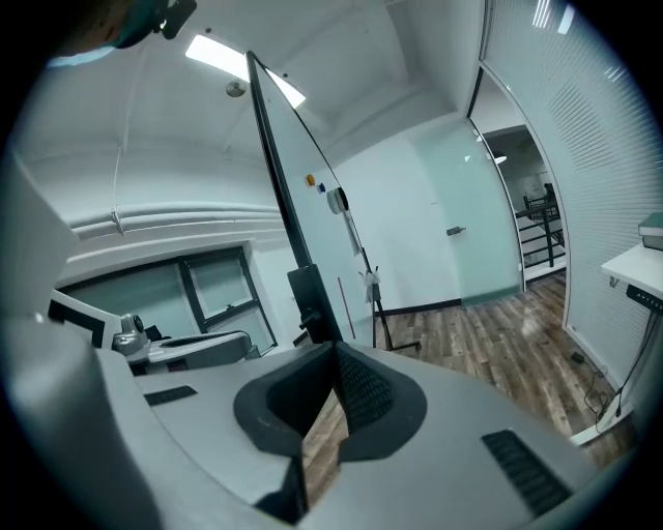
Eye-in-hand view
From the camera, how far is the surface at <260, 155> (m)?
2.372 m

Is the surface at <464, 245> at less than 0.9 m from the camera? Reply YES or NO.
NO

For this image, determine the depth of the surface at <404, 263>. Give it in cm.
208.5 cm

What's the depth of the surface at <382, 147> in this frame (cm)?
186.4 cm

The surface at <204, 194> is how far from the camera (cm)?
164.6 cm

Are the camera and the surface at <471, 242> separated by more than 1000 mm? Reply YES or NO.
YES

